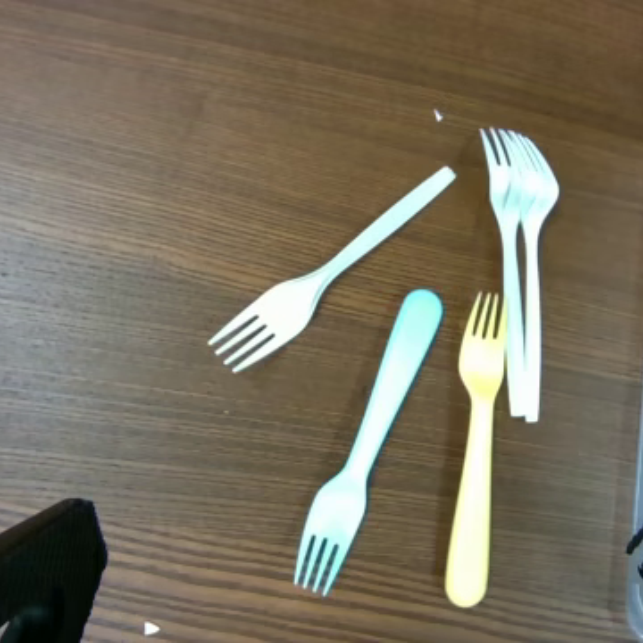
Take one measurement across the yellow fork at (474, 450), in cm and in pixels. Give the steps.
Real size ~ 16.1 cm
Endpoints: (462, 606), (486, 295)
Size in pixels = sqrt((486 - 462)**2 + (606 - 295)**2) = 312 px
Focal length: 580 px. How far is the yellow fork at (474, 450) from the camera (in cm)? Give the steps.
Distance from the camera = focal length * real size / size in pixels = 580 * 16.1 / 312 = 29.9 cm
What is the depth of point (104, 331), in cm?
27.8
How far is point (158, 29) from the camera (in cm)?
31.0
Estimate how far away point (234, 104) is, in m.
0.312
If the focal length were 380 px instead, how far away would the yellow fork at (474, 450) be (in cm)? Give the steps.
Distance from the camera = focal length * real size / size in pixels = 380 * 16.1 / 312 = 19.6 cm
